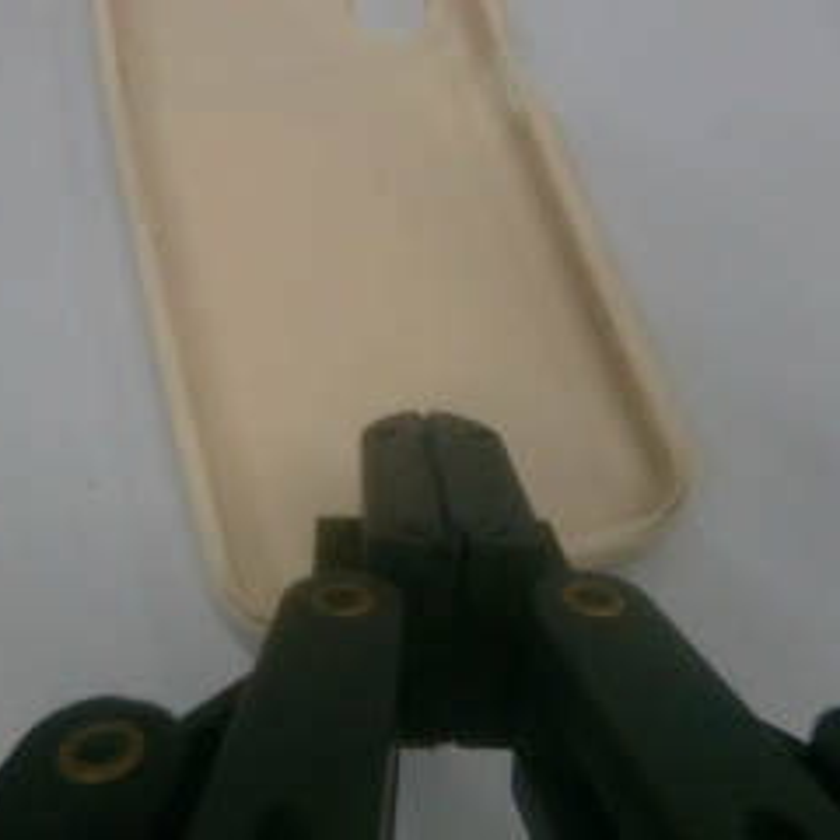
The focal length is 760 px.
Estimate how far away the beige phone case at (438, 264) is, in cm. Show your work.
Physical span: about 8.6 cm
Edges: (154, 321), (594, 233)
Span in the image = sqrt((594 - 154)^2 + (321 - 233)^2) = 449 px
Distance from the camera = focal length * physical span / span in the image = 760 * 8.6 / 449 = 14.6 cm
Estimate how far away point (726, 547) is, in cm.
12.8
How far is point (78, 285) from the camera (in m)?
0.15
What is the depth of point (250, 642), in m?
0.13
